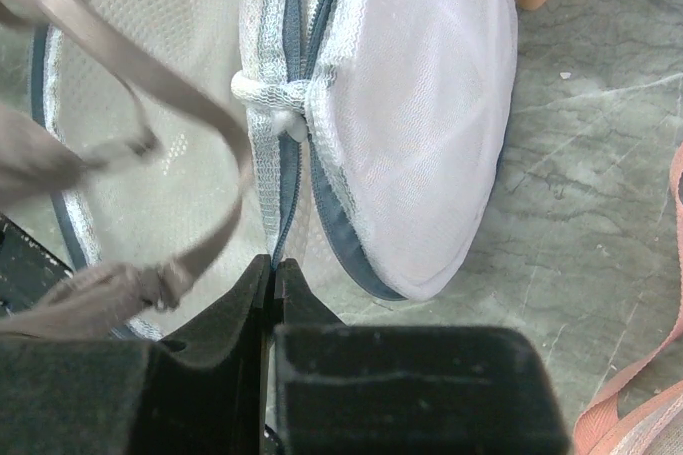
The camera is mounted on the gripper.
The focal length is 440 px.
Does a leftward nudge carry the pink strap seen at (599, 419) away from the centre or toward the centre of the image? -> Toward the centre
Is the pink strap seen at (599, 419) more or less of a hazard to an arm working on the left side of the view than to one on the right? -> Less
